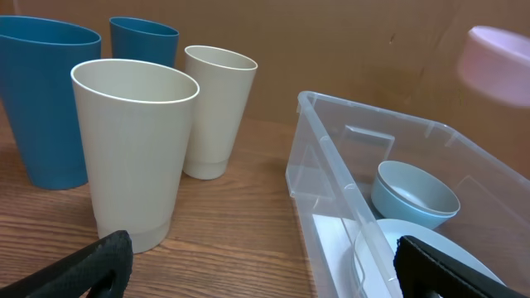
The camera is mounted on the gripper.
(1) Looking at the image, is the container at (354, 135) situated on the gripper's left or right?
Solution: right
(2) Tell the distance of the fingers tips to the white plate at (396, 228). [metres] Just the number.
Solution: 0.297
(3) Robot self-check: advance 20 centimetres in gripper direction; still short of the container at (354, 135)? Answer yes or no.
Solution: yes
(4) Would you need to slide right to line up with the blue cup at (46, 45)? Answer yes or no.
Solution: no
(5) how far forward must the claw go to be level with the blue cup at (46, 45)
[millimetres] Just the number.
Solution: 165
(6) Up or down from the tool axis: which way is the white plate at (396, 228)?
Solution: down
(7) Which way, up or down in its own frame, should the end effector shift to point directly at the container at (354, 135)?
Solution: down
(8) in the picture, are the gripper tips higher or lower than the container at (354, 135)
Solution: lower
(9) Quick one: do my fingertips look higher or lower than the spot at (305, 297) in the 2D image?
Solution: higher
